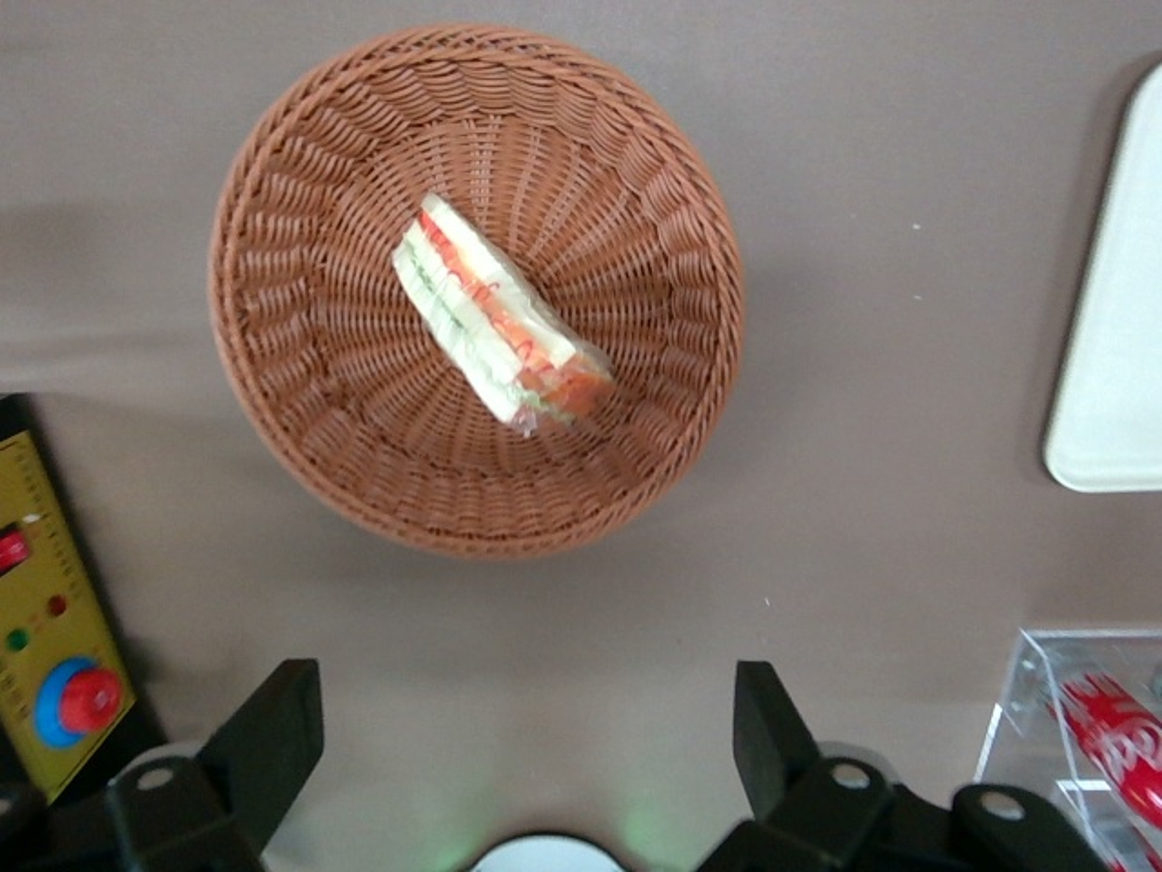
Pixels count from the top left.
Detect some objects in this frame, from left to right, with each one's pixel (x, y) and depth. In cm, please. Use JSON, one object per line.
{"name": "yellow control box", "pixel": [64, 680], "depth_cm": 46.9}
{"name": "wrapped sandwich", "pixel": [527, 367], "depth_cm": 32.7}
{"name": "brown wicker basket", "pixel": [552, 151], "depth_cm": 39.1}
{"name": "clear acrylic box", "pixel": [1030, 743], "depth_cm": 56.8}
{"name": "white tray", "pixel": [1104, 435], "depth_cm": 46.3}
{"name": "red soda can", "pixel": [1110, 725], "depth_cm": 46.4}

